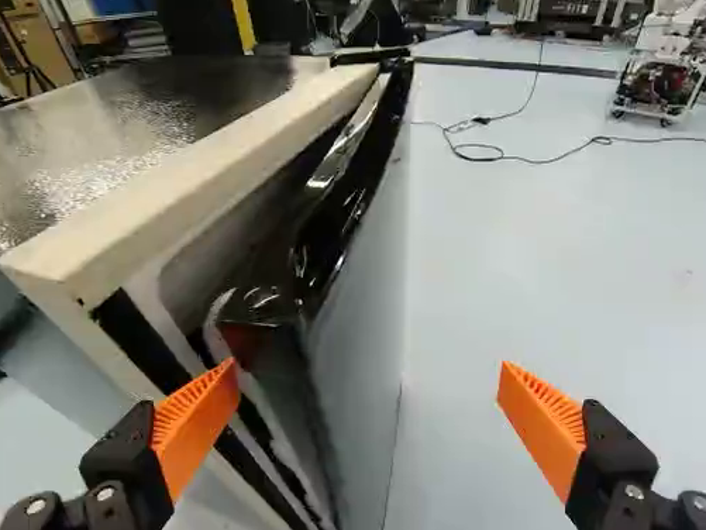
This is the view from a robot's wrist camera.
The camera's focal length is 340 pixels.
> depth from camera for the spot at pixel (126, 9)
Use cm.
I'd say 383.9cm.
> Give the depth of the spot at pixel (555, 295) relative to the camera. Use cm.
Somewhere near 118.5cm.
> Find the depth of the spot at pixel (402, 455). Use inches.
Somewhere near 31.2in.
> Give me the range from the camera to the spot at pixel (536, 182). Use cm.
183.0cm, roughly.
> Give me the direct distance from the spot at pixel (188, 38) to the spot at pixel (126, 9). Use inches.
It comes to 43.8in.
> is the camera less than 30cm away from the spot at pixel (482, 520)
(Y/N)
N
